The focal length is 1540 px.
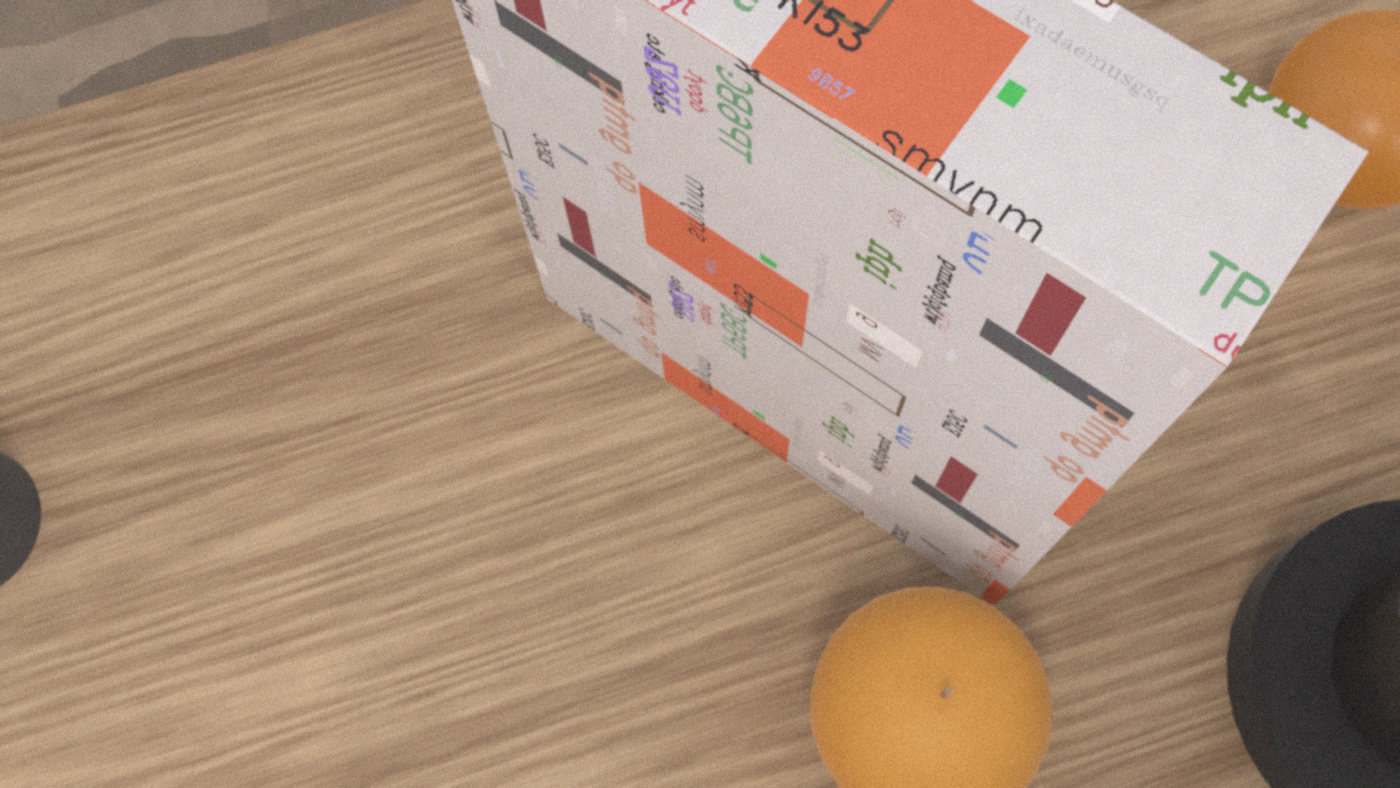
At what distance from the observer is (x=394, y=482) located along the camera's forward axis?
582mm

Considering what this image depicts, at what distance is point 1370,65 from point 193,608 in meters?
0.471

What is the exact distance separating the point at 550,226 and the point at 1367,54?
300mm

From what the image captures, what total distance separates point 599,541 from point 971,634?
0.150m

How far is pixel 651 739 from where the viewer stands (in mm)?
552

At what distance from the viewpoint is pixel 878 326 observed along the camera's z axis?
0.400 meters

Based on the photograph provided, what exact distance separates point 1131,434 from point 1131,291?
0.062 meters

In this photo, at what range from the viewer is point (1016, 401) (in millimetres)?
383

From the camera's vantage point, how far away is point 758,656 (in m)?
0.560

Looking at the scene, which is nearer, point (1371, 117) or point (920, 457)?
point (920, 457)

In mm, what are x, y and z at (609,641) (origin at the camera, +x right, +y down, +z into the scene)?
(-33, 90, 563)

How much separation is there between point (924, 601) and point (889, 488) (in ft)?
0.134

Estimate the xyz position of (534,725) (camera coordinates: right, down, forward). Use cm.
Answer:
(-6.0, 11.9, 55.4)

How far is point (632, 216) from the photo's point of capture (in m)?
0.451

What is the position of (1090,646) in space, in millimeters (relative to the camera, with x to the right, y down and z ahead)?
(142, 92, 559)

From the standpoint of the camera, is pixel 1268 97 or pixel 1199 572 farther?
pixel 1199 572

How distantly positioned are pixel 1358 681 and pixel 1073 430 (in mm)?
194

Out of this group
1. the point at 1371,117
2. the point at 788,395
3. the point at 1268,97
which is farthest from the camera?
the point at 1371,117

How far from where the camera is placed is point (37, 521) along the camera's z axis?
1.894 feet

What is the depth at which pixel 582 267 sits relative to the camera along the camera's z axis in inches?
20.95

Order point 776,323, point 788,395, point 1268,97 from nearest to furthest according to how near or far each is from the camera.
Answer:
point 1268,97, point 776,323, point 788,395

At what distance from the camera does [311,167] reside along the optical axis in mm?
622
